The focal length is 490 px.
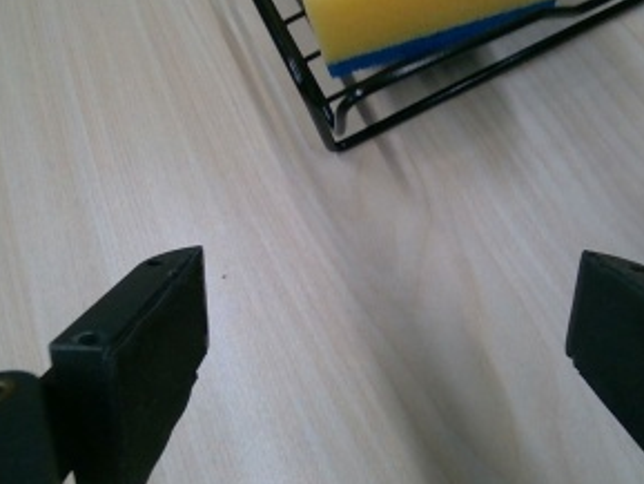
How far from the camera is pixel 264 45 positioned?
0.20 m

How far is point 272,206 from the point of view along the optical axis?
0.593ft

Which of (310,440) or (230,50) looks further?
(230,50)

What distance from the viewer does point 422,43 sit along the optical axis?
138 mm

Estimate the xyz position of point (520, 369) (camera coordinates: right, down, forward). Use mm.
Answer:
(61, 39, 145)

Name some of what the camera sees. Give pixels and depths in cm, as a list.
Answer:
- sponge (426, 5): 12.6 cm

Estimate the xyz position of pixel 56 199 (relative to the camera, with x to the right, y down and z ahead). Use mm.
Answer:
(-109, -18, 204)

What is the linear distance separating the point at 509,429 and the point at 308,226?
92 mm

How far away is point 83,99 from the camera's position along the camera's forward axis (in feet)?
0.71

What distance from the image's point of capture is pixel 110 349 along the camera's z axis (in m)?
0.06

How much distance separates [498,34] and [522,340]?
0.363 feet

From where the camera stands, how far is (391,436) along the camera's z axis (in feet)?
0.49

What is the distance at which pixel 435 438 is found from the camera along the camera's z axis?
14.5 cm

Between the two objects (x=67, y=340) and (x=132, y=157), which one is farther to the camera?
(x=132, y=157)

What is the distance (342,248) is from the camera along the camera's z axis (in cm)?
17.0

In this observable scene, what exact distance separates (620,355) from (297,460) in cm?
10.7

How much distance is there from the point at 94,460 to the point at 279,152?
0.449 ft

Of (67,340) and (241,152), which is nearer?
(67,340)
